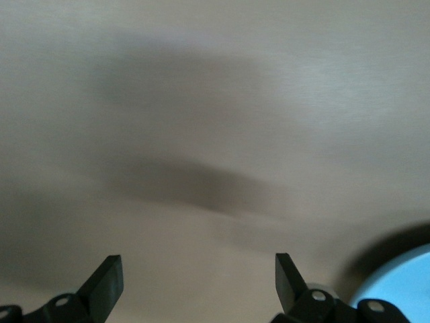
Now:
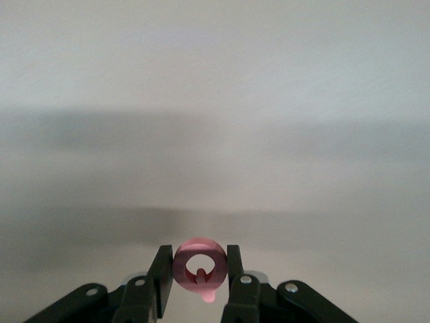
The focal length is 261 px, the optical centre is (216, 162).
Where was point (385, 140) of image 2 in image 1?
[210, 160]
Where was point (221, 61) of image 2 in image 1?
[46, 43]
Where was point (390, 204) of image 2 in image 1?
[209, 224]
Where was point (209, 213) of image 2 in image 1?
[36, 189]
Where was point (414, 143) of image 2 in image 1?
[240, 171]
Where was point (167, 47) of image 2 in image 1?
out of view
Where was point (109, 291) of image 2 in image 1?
on the gripper
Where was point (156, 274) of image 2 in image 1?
on the gripper
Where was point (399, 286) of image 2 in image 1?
[213, 300]
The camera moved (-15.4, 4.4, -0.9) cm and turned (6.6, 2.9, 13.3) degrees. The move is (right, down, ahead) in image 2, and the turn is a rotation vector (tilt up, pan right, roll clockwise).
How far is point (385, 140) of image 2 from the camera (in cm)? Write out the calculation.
In image 1: (210, 160)
Lens distortion: small
With the camera's turn undone = (210, 160) rotated by (-6.6, -2.9, -13.3) degrees = (200, 193)
Disparity in x = 200 - 385 = -185 px
Pixels from centre = 200 - 216 = -16 px
Depth = (focal length * move right - pixels from centre * move ahead) / disparity = (261 * (-15.4) - (-16) * (-0.9)) / (-185) = (-4019.4 - 14.4) / (-185) = -4033.8 / (-185) = 21.8 cm
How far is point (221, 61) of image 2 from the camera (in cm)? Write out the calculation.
In image 1: (46, 43)
Lens distortion: small
With the camera's turn undone = (46, 43) rotated by (-6.6, -2.9, -13.3) degrees = (14, 117)
Disparity in x = 14 - 221 = -207 px
Pixels from centre = 14 - 216 = -202 px
Depth = (focal length * move right - pixels from centre * move ahead) / disparity = (261 * (-15.4) - (-202) * (-0.9)) / (-207) = (-4019.4 - 181.8) / (-207) = -4201.2 / (-207) = 20.3 cm
